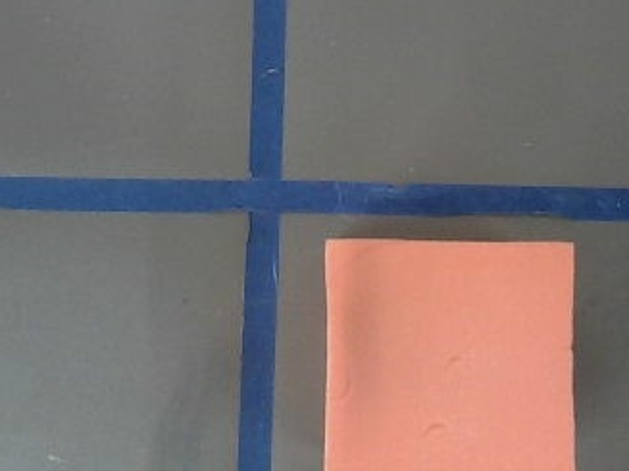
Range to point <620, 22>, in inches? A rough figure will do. It's about 10 inches away.
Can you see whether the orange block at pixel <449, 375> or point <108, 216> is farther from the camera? It would be point <108, 216>.
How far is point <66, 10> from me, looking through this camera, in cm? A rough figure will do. I'd estimate 27 centimeters.
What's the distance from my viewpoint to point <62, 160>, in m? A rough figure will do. Roughly 0.27 meters from the viewpoint.
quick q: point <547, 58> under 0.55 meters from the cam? Yep
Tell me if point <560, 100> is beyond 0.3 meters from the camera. Nope
